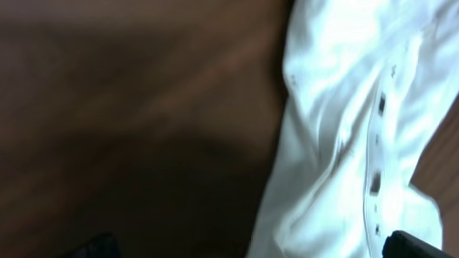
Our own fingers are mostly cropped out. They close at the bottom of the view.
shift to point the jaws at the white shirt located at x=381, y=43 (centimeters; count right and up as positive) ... [9.3, 5.0]
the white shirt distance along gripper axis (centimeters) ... 14.4
